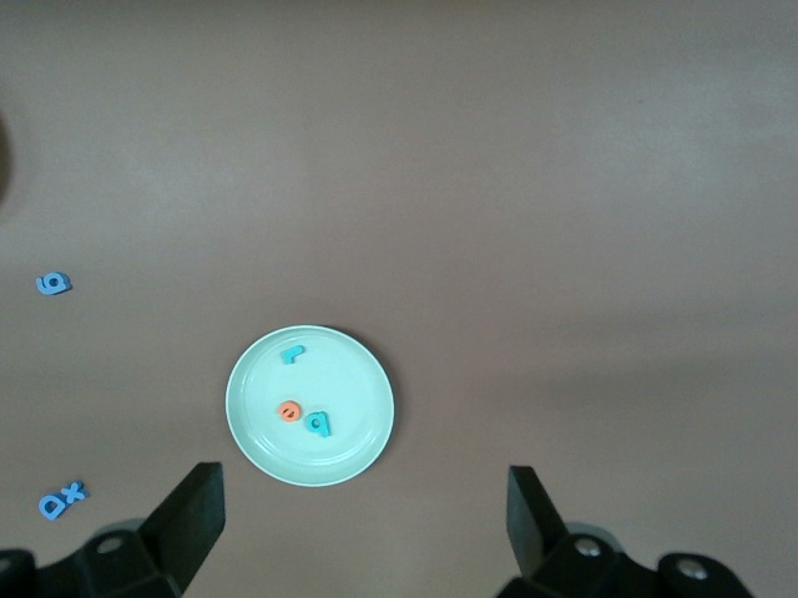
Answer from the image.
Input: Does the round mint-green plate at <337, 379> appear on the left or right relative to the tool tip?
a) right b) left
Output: b) left
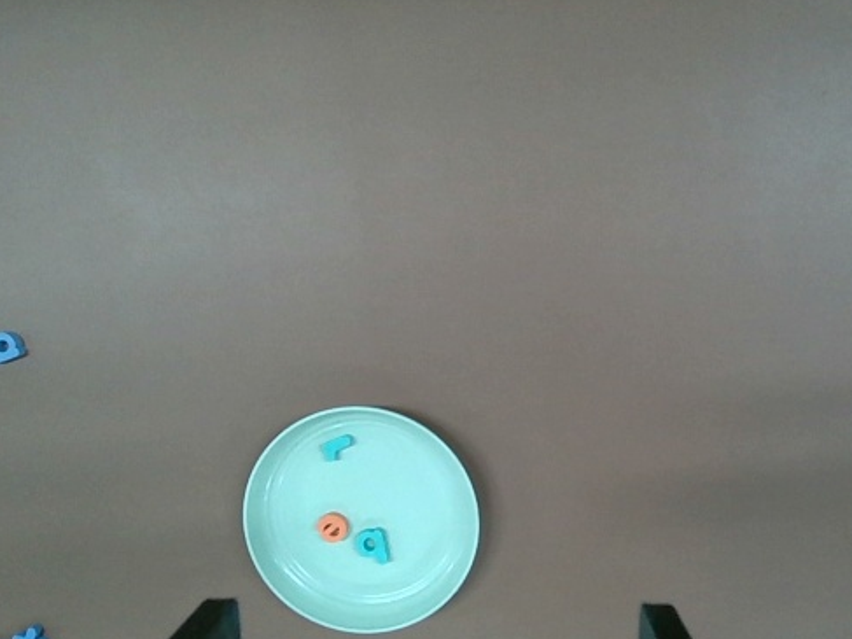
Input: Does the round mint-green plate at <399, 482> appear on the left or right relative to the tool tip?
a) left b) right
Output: a) left
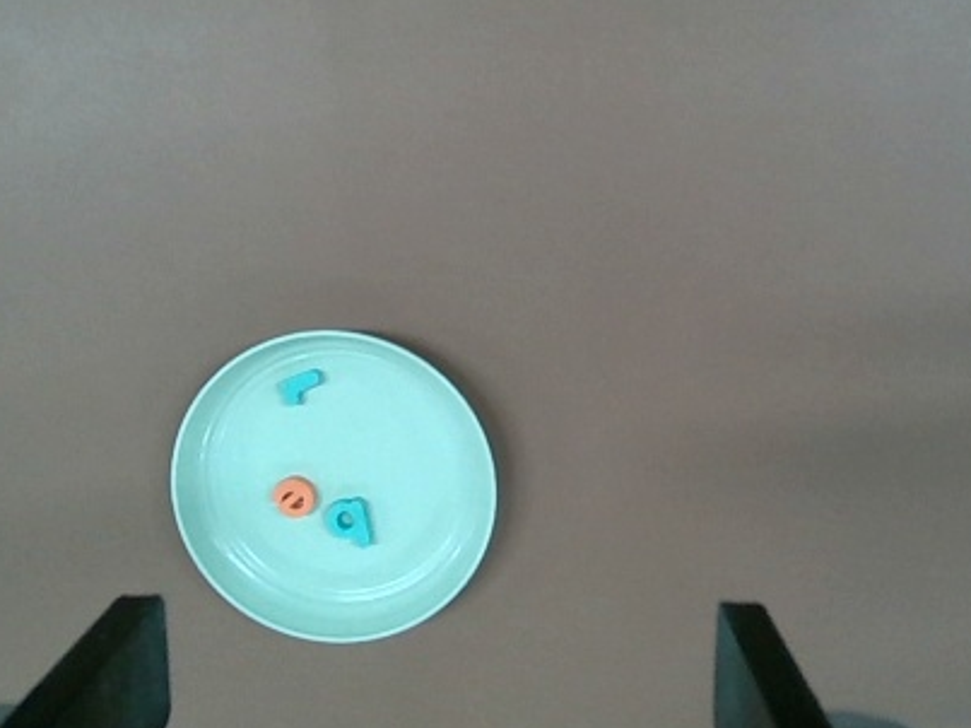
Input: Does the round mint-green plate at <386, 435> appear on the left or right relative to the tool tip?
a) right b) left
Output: b) left
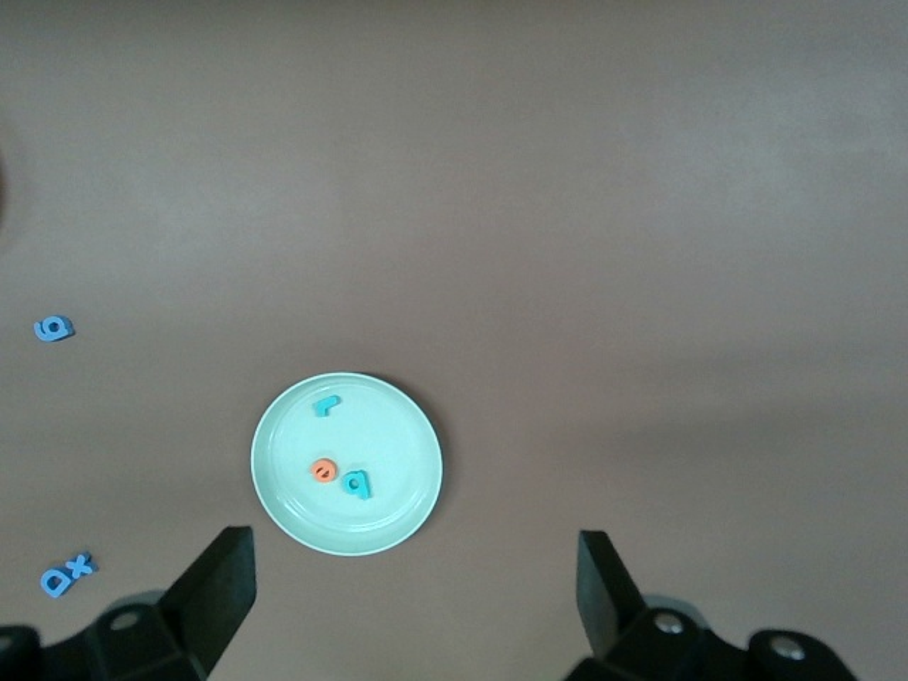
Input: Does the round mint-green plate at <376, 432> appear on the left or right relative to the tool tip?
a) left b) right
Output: a) left
